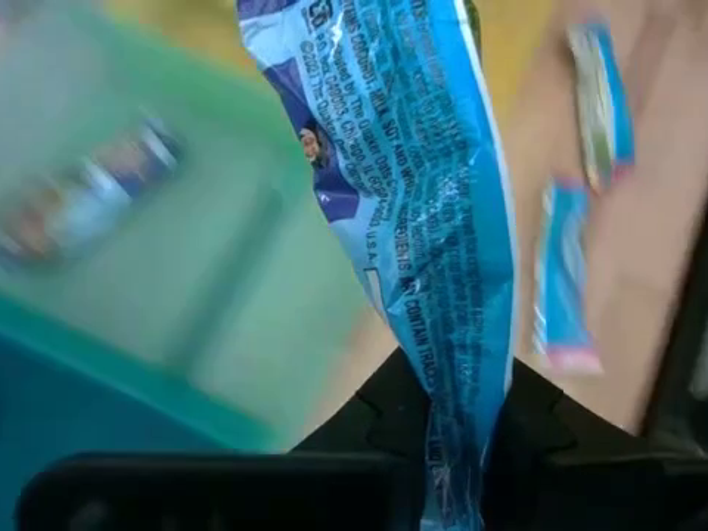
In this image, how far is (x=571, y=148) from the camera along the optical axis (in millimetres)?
360

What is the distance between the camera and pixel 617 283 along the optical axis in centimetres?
33.6

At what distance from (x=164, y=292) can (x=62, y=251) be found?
2.82 inches

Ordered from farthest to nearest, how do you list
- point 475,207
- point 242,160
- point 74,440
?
1. point 242,160
2. point 74,440
3. point 475,207

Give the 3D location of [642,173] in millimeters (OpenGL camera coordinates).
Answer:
(224, 72, -358)

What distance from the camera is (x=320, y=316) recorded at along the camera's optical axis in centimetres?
32.4

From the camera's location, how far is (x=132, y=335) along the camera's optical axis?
1.040ft

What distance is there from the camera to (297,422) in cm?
30.7

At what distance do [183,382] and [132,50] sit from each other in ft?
0.805

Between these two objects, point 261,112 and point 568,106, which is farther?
point 568,106

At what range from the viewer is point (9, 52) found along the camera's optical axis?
36.6 centimetres

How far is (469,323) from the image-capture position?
0.069 meters

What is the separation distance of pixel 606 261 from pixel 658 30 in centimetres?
21.7

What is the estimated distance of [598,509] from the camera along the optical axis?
3.9cm

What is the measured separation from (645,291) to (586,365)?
7.9 centimetres

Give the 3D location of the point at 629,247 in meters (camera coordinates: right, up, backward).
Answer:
(0.204, 0.014, -0.343)
